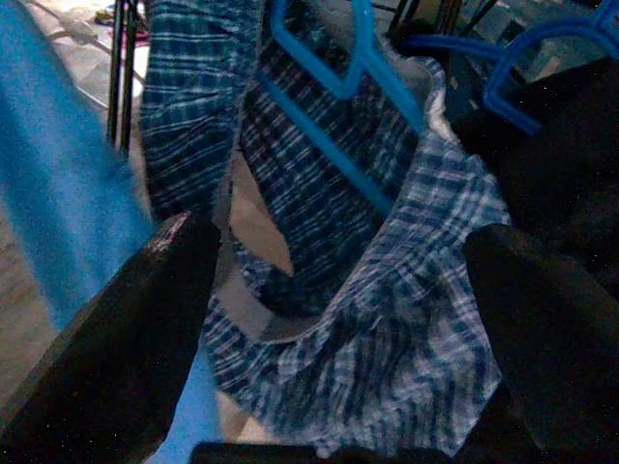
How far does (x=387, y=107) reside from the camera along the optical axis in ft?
0.741

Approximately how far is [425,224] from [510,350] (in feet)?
0.376

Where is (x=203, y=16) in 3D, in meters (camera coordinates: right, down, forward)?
(-0.061, -0.121, 0.223)

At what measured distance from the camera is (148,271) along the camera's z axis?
71 mm

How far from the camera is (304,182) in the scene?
0.290 m

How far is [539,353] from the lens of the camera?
0.076 metres

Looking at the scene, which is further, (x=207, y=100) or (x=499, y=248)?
(x=207, y=100)

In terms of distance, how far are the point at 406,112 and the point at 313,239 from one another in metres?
0.126

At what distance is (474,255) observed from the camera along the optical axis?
10.2 centimetres

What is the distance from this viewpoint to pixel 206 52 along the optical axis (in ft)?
0.741

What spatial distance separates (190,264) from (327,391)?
189 millimetres

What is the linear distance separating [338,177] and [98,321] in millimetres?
225

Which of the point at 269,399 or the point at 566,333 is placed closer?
the point at 566,333

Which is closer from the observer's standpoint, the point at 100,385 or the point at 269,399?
the point at 100,385

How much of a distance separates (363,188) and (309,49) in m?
0.094

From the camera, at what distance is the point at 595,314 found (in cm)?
6.5

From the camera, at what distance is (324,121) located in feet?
0.856

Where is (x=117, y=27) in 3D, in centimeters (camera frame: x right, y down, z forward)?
(-34.7, -36.3, 70.5)

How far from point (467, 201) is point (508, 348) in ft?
0.369

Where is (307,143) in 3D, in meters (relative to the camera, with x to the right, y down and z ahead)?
(-0.002, -0.060, 0.276)

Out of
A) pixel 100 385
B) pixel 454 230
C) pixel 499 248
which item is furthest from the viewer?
pixel 454 230

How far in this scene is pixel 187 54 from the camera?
0.742 ft

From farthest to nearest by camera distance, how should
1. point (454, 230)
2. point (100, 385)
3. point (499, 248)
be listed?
1. point (454, 230)
2. point (499, 248)
3. point (100, 385)
